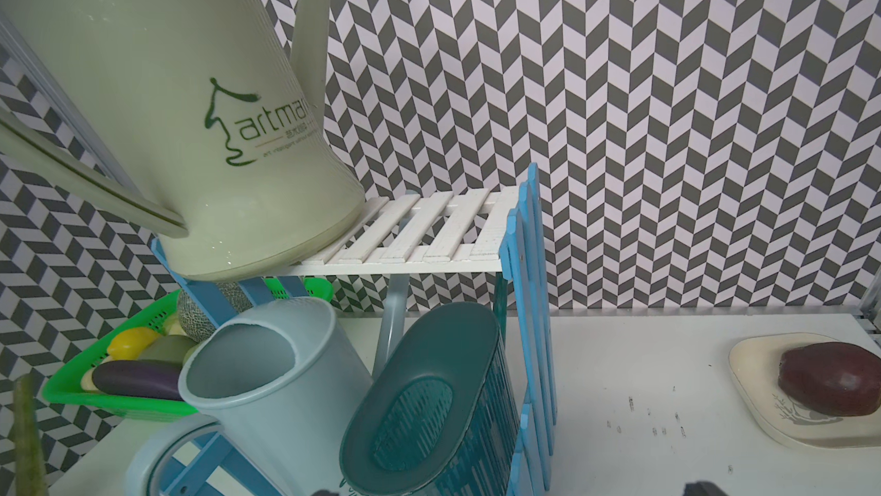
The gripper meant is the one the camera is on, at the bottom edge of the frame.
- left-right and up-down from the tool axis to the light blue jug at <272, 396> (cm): left by 13 / down by 6
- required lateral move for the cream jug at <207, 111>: left
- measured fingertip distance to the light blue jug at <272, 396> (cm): 18
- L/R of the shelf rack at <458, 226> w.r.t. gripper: left
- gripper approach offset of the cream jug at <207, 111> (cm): 12
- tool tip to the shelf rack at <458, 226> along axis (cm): 15
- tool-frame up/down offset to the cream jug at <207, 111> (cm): up by 9
